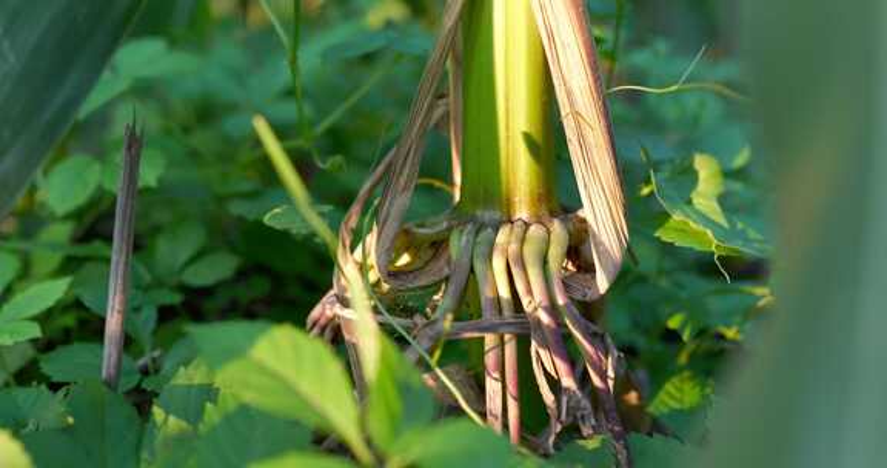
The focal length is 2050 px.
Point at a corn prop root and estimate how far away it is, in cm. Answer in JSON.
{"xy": [507, 337], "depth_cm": 72.9}
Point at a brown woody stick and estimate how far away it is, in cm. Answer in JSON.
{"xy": [120, 257], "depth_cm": 77.9}
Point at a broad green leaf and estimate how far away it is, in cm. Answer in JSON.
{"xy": [284, 374], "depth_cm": 57.7}
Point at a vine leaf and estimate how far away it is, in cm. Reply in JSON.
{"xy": [701, 210], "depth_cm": 84.4}
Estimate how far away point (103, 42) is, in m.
0.83
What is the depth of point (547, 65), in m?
0.76
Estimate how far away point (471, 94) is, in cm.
76.3
